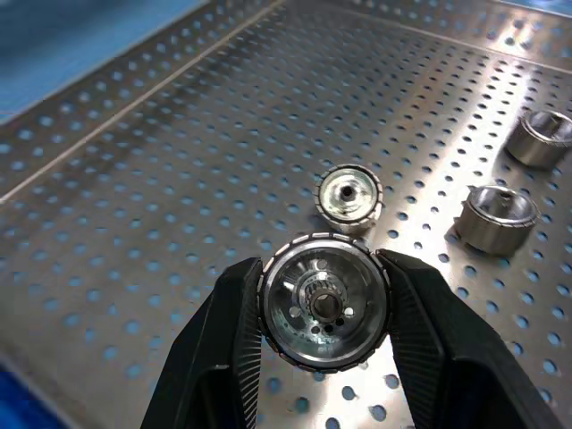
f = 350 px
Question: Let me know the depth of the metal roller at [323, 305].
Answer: 9.5 cm

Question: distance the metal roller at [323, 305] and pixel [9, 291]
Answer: 18.8 cm

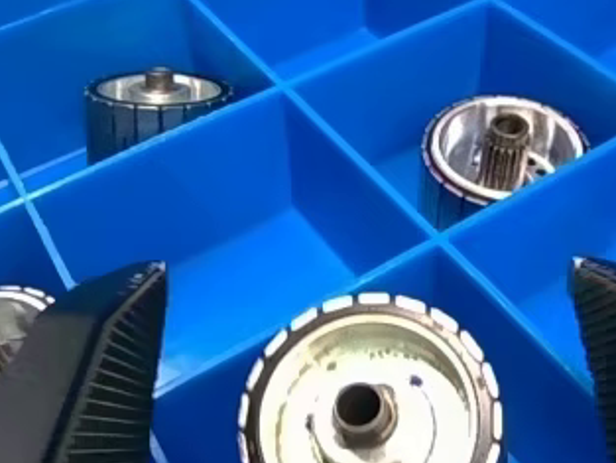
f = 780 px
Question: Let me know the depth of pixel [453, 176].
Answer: 16.7 cm

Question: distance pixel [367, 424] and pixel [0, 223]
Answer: 7.8 cm

